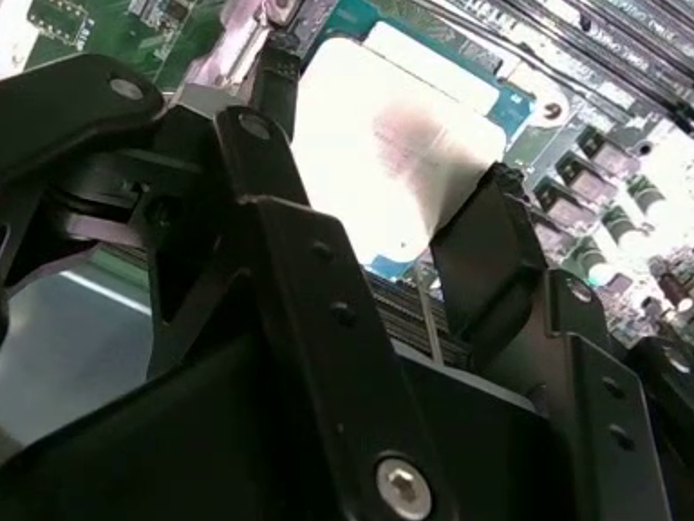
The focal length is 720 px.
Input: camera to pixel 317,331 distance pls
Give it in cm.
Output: 7 cm.
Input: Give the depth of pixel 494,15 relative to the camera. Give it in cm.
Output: 19 cm.
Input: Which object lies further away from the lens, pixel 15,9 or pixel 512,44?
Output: Pixel 512,44.
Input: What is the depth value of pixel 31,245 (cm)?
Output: 10 cm.
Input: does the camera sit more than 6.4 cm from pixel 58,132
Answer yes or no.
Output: Yes.
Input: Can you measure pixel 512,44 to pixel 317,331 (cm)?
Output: 14 cm.
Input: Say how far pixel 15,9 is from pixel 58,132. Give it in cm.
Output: 7 cm.
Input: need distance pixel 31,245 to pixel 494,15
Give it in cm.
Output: 14 cm.
